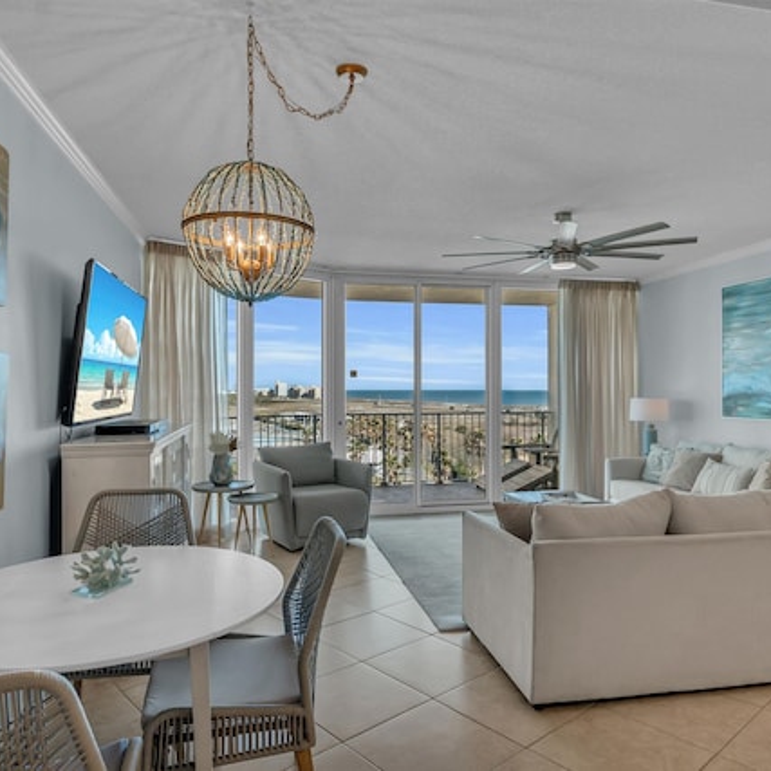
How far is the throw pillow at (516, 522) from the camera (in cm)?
272.9
